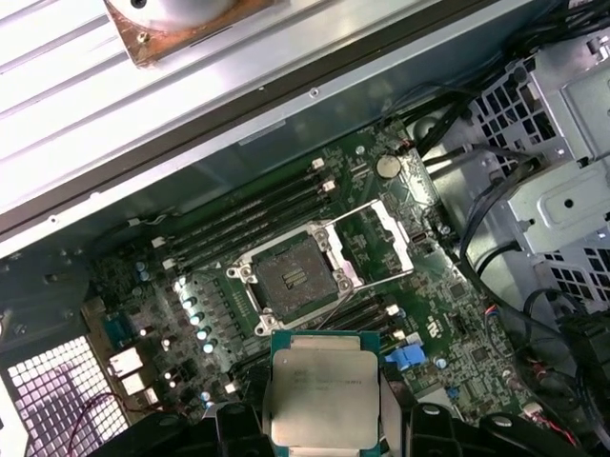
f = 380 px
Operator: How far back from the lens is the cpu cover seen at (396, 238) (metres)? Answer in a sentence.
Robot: Measured from the camera, the cpu cover seen at (396, 238) is 0.280 m away.
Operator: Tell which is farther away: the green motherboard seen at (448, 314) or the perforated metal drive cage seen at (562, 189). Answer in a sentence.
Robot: When the green motherboard seen at (448, 314) and the perforated metal drive cage seen at (562, 189) are compared by camera distance, the farther is the green motherboard.
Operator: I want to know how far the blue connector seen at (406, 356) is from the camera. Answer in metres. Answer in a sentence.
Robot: From the lens, the blue connector seen at (406, 356) is about 0.320 m away.
